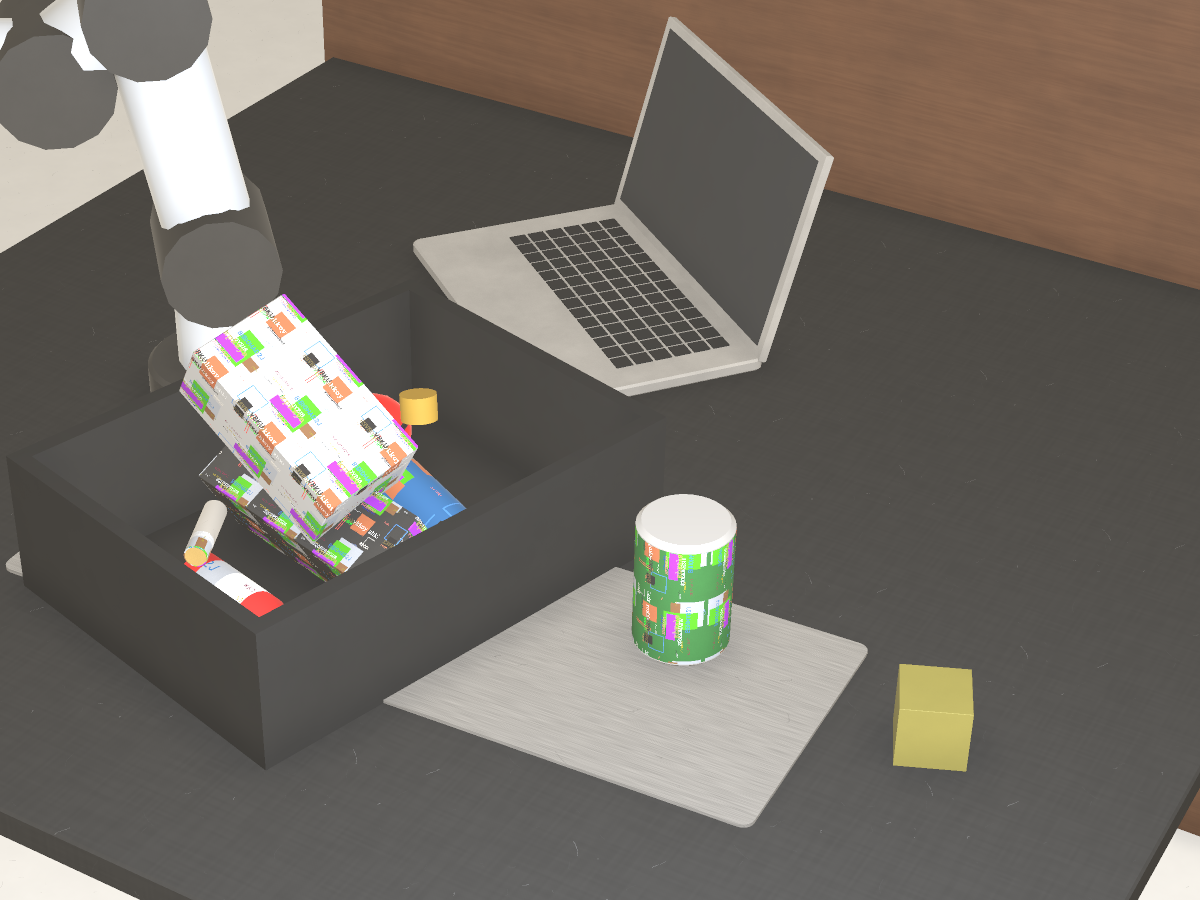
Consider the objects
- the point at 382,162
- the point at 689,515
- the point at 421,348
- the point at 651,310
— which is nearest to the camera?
the point at 689,515

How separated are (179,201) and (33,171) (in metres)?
2.030

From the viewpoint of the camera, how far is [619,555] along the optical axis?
1.863m

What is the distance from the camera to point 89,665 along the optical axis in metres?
1.752

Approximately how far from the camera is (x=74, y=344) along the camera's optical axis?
7.020 ft

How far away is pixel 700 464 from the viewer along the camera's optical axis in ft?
6.547

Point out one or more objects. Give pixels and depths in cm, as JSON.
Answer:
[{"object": "battery", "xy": [205, 533], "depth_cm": 178.8}, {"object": "can", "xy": [683, 579], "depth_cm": 171.3}]

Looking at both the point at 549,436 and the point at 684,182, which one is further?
the point at 684,182

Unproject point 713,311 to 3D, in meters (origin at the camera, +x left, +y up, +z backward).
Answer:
(-0.105, 0.128, -2.190)

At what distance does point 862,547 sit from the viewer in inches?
74.77

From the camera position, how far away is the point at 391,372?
6.620ft

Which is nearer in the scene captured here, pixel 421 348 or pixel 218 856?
pixel 218 856

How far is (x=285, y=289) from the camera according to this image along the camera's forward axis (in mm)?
2232

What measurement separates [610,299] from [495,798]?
2.249ft

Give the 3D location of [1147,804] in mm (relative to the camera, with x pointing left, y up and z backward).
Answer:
(-381, -247, -1647)

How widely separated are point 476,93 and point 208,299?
715 mm

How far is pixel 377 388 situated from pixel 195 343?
0.160 m

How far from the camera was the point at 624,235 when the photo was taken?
91.00 inches
